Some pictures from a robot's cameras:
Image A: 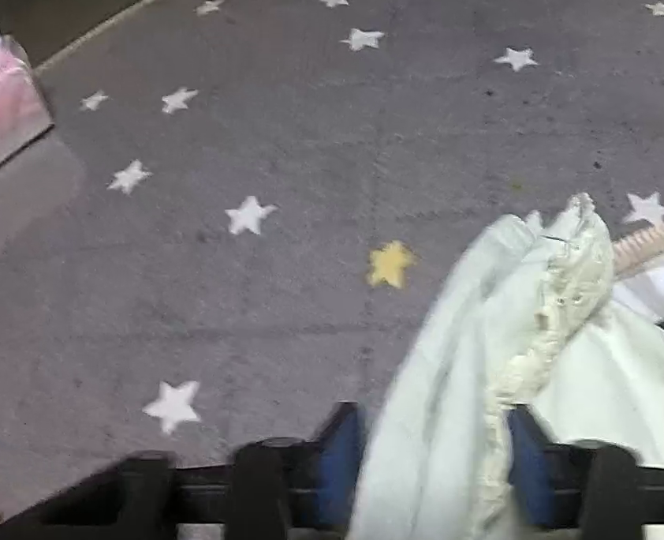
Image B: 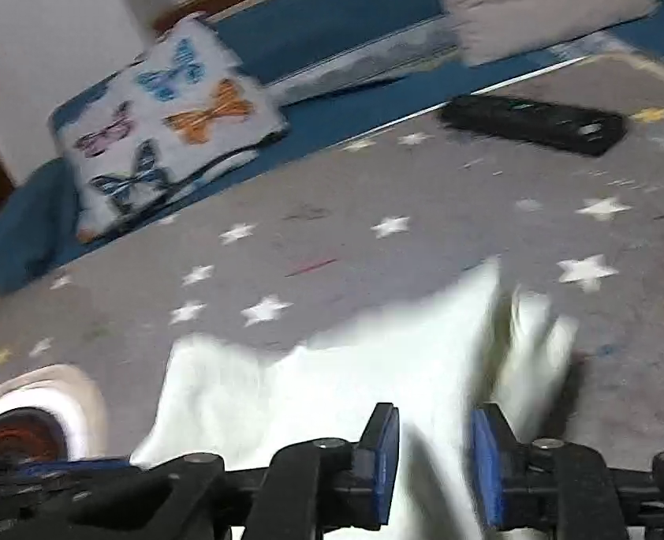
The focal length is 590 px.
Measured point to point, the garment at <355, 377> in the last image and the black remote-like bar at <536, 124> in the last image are 26.6 centimetres apart.
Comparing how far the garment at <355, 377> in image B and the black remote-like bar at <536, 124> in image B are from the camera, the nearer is the garment.
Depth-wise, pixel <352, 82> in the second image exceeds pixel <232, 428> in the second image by 155.4 centimetres.
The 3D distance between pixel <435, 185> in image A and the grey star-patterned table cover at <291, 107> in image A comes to 10.6 centimetres.
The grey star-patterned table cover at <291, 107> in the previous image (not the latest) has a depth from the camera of 32.6 centimetres.
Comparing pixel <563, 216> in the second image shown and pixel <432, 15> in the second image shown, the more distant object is pixel <432, 15> in the second image shown.
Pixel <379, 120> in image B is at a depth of 148.6 centimetres.
